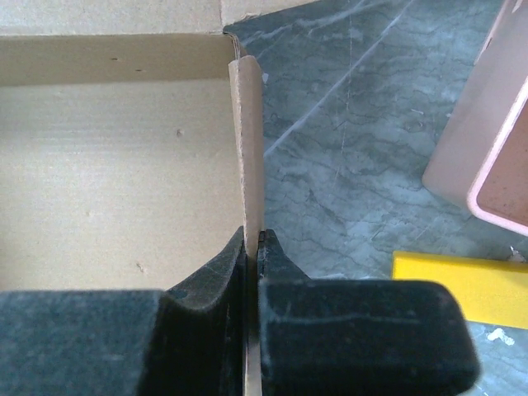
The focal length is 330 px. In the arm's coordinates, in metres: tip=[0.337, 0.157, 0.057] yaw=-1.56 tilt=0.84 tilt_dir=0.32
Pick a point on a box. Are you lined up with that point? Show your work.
Box: pixel (133, 175)
Spot straight below the gripper: (290, 217)
Offset right in the image ≈ -0.081 m
Offset up in the image ≈ 0.025 m
Image right, in the arm's axes = (cos(yaw), sin(yaw)) = (cos(-1.56), sin(-1.56)) = (0.011, -1.000)
Image up, in the arm's axes = (-sin(yaw), cos(yaw)) = (1.000, 0.011)
Move = offset right × image right + offset up × image up = -0.081 × (0.011, -1.000) + 0.025 × (1.000, 0.011) = (0.024, 0.081) m
Goal = tip + move = (0.337, 0.157) + (0.024, 0.081) = (0.361, 0.238) m
Length of the move = √(0.024² + 0.081²) = 0.084 m
Lined up (within 0.02 m)? 0.084 ≥ 0.02, so no
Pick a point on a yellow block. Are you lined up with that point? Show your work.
Yellow block: pixel (488, 288)
Spot straight below the gripper: (290, 217)
Offset right in the image ≈ 0.102 m
Offset up in the image ≈ -0.028 m
Image right, in the arm's axes = (cos(yaw), sin(yaw)) = (cos(-1.56), sin(-1.56)) = (0.011, -1.000)
Image up, in the arm's axes = (-sin(yaw), cos(yaw)) = (1.000, 0.011)
Move = offset right × image right + offset up × image up = 0.102 × (0.011, -1.000) + (-0.028) × (1.000, 0.011) = (-0.027, -0.102) m
Goal = tip + move = (0.337, 0.157) + (-0.027, -0.102) = (0.310, 0.055) m
Length of the move = √((-0.027)² + (-0.102)²) = 0.106 m
Lined up (within 0.02 m)? 0.106 ≥ 0.02, so no
